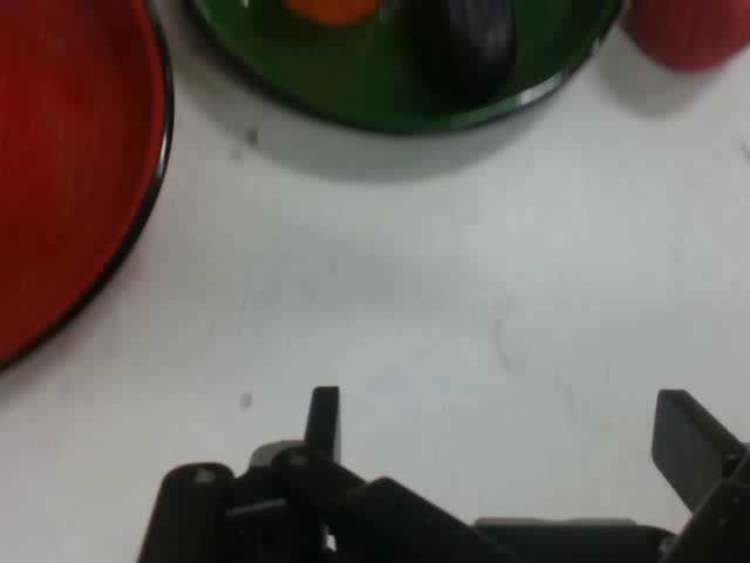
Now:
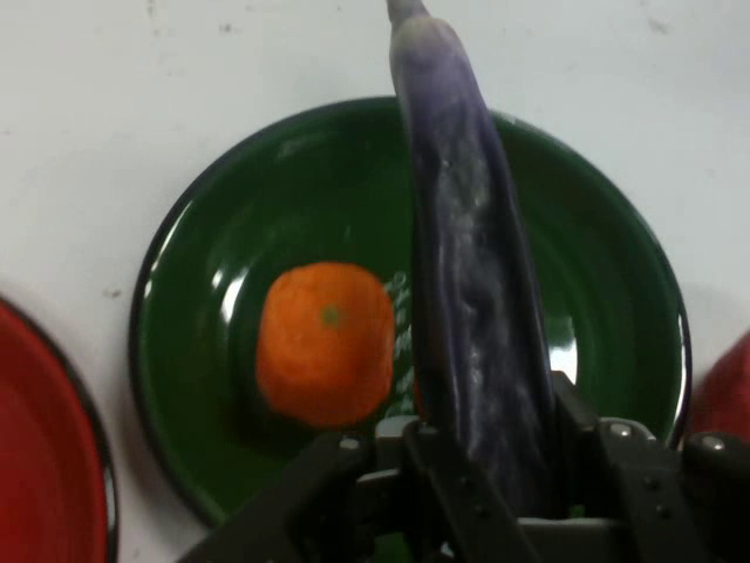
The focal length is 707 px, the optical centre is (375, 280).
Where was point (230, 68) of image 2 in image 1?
out of view
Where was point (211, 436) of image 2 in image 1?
[232, 25]
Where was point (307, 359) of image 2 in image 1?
out of view
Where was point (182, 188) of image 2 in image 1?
out of view
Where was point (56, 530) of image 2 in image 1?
[112, 94]
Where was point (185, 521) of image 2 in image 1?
[214, 102]
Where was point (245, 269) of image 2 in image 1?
out of view
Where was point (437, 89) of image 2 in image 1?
out of view
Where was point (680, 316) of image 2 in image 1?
out of view
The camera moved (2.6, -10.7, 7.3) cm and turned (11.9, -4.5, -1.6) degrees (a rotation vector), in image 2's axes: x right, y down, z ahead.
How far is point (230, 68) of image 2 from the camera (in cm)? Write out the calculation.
In image 1: out of view, so can't triangulate
Depth ≈ 37.3 cm
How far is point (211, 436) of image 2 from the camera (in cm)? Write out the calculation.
In image 1: (232, 25)
Lens distortion: small
Without the rotation = (232, 25) rotated by (-11.9, 4.5, 1.6) degrees = (300, 181)
Shift in y = 181 − 436 = -255 px
Pixels from centre = 181 − 280 = -99 px
Depth = (focal length × move down − pixels from centre × move ahead) ÷ shift = (707 × (-10.7) − (-99) × 7.3) ÷ (-255) = (-7564.9 − (-722.7)) ÷ (-255) = -6842.2 ÷ (-255) = 26.8 cm
